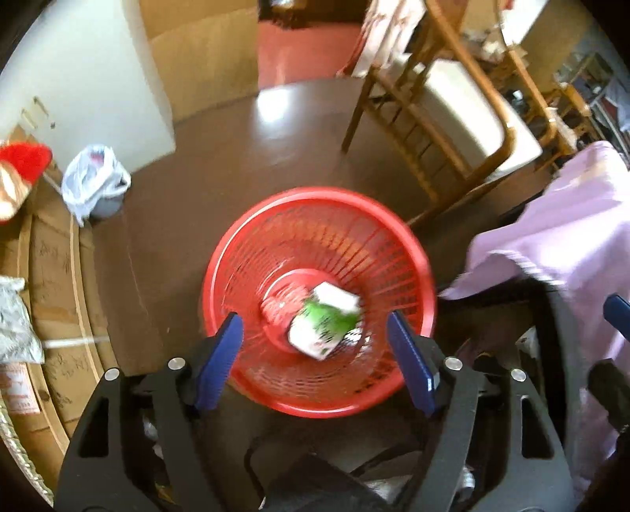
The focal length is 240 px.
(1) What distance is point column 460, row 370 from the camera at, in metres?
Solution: 0.066 m.
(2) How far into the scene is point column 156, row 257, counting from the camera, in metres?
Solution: 0.717 m.
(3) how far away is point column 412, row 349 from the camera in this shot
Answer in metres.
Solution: 0.085 m.
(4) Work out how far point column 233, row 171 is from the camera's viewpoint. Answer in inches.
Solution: 34.3 in.
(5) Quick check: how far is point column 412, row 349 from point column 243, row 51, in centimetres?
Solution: 137.7 cm.
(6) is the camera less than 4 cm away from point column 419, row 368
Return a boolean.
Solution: False
